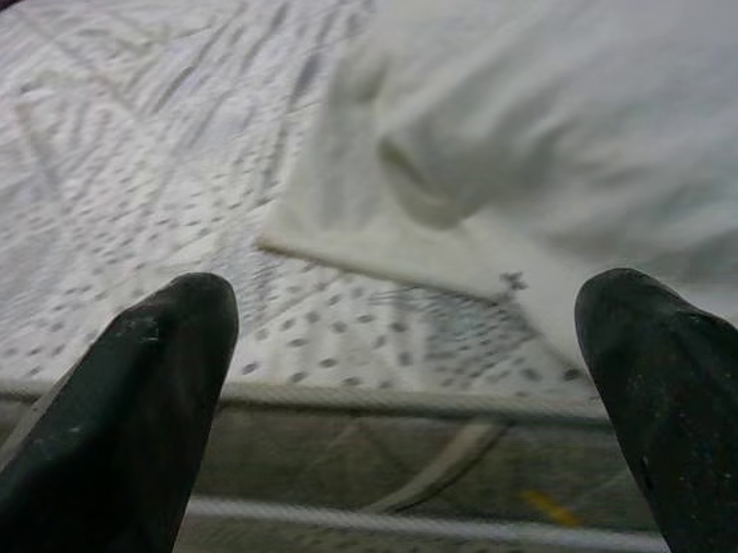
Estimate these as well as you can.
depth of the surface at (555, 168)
Approximately 22.7 cm.
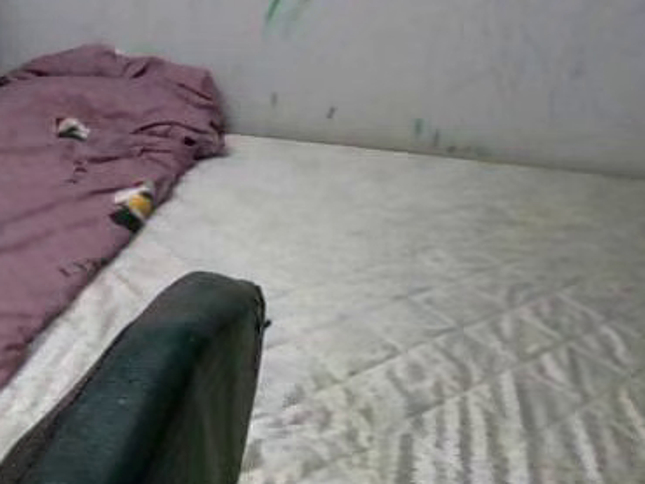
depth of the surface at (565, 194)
Approximately 128.4 cm.
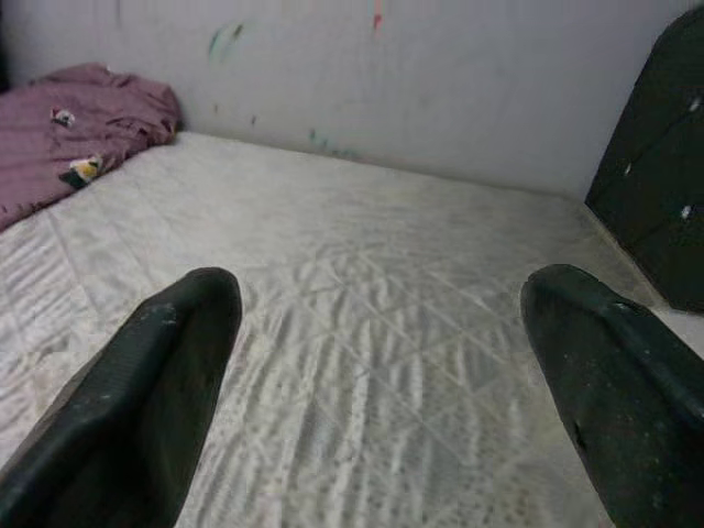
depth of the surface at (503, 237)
Approximately 103.3 cm.
